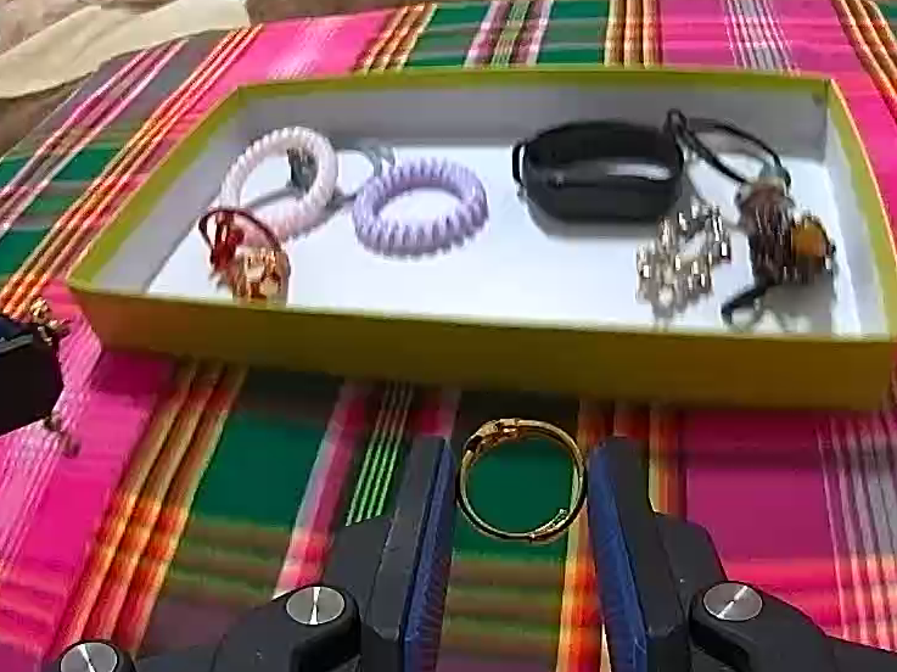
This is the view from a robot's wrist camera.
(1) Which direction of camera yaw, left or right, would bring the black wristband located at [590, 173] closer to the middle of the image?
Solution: right
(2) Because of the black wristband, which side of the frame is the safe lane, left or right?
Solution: left
